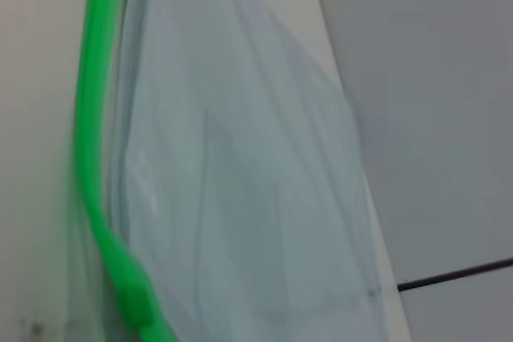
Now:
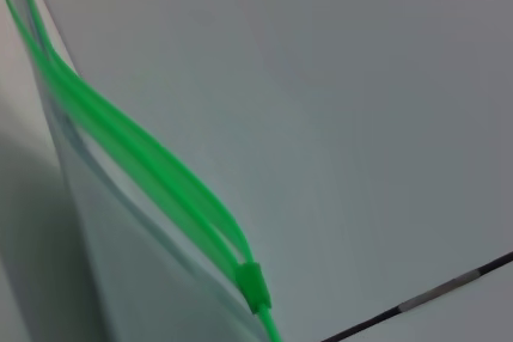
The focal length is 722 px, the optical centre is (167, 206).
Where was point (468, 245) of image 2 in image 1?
out of view
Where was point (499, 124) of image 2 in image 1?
out of view
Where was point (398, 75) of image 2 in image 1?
out of view
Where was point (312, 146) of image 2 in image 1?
out of view
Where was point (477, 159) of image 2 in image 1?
out of view
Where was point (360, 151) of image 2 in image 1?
out of view
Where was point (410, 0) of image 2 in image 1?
out of view
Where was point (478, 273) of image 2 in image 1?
out of view
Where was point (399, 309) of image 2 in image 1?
out of view
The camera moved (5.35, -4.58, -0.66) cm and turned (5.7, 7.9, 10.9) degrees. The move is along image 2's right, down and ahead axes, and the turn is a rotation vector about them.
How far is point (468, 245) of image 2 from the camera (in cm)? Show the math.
In image 1: out of view, so can't triangulate
Depth ~ 38.6 cm
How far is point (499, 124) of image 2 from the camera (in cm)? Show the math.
In image 1: out of view, so can't triangulate
Depth ~ 37.7 cm
